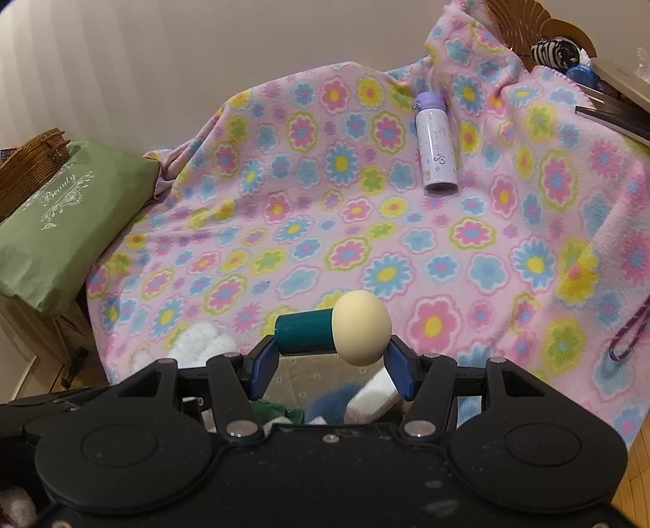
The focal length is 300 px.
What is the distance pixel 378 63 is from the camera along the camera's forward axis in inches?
20.17

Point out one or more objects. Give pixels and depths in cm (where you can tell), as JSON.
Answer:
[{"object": "green cushion", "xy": [61, 219]}, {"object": "white plush", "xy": [199, 343]}, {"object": "wicker basket", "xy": [29, 167]}, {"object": "white block", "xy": [374, 396], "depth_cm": 23.9}]

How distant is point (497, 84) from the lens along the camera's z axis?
0.391 meters

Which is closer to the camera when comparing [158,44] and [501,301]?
[501,301]

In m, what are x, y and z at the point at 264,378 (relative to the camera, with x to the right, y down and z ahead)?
(-0.027, 0.043, 0.110)

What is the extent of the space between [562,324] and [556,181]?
0.537ft

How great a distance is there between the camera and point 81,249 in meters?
0.433

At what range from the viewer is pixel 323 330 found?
13.2 centimetres

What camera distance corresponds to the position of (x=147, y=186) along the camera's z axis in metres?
0.617

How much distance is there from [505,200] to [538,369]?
0.851 ft

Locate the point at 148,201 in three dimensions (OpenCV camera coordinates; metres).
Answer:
(-0.463, -0.166, 0.645)

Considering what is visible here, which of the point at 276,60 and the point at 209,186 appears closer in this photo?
the point at 276,60

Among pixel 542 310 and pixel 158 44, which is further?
pixel 158 44

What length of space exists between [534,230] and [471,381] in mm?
335

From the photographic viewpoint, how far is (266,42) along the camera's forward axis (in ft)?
1.638

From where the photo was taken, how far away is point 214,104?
588mm

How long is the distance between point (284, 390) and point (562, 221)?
14.56 inches

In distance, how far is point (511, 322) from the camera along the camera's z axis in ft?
0.905
